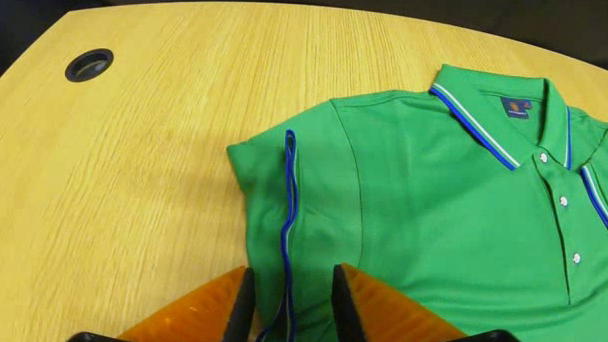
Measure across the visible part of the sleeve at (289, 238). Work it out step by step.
True size ≈ 6.4 cm
Edges: (246, 245), (361, 228)
Apparent size = √((361 − 246)² + (245 − 228)²) = 116 px
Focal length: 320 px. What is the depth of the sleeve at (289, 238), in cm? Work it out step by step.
Depth = focal length × true size ÷ apparent size = 320 × 6.4 ÷ 116 = 17.7 cm
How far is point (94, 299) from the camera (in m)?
0.13
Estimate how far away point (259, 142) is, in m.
0.21
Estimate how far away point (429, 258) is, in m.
0.16
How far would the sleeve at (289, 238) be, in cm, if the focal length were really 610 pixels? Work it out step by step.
Depth = focal length × true size ÷ apparent size = 610 × 6.4 ÷ 116 = 33.7 cm
